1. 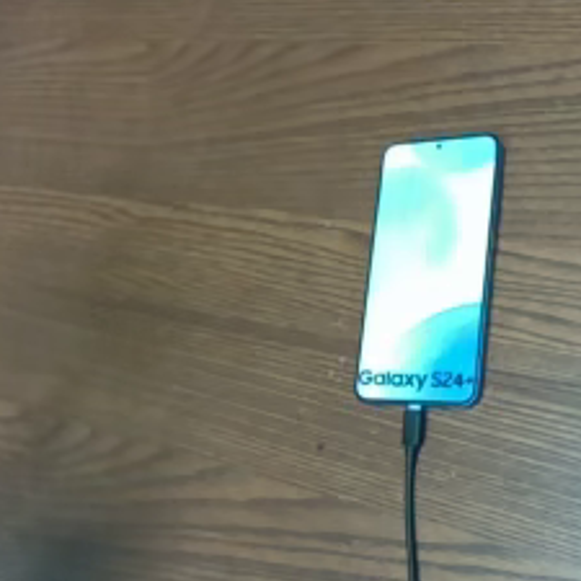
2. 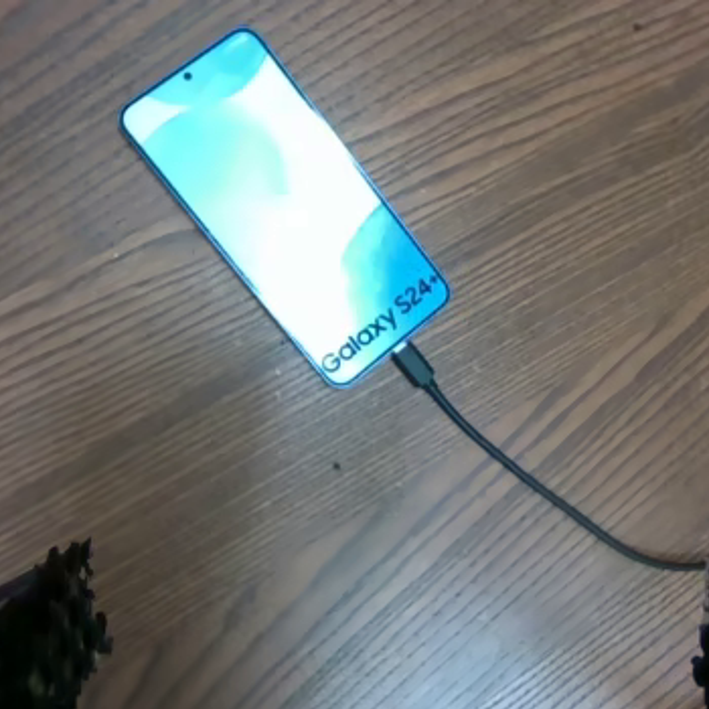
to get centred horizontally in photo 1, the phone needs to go left.
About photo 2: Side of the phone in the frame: left.
